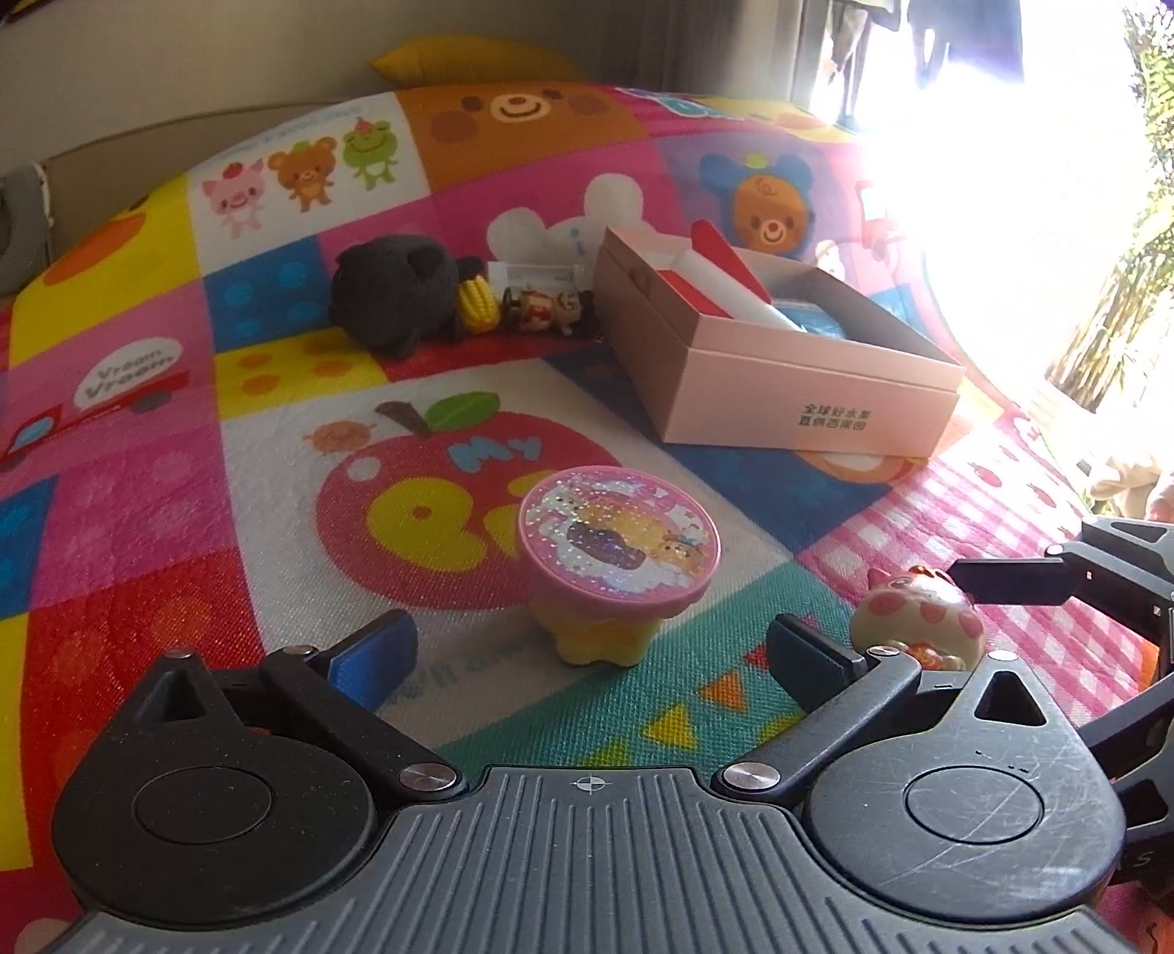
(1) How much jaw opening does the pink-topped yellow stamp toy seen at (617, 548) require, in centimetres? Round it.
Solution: 5 centimetres
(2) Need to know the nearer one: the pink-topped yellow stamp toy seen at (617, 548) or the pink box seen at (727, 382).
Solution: The pink-topped yellow stamp toy
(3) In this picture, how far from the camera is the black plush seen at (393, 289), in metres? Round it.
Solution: 0.28 metres
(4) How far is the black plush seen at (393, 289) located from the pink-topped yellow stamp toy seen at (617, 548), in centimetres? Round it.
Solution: 22 centimetres
